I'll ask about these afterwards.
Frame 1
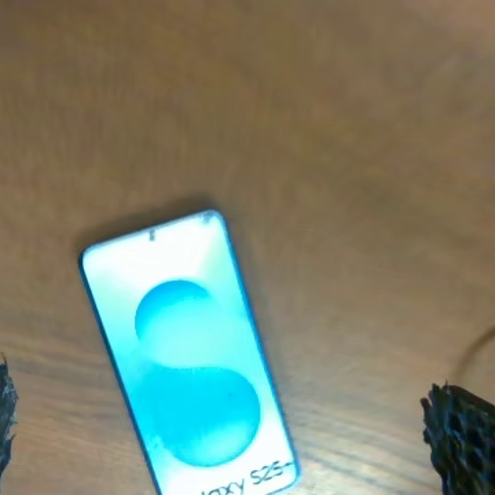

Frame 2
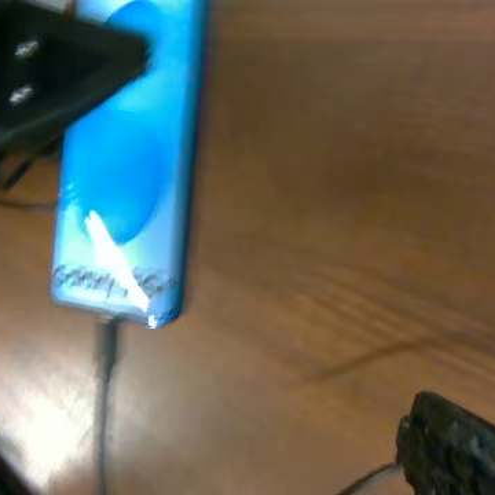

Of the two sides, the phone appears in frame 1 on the left.
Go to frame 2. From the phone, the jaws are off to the right as seen in the photo.
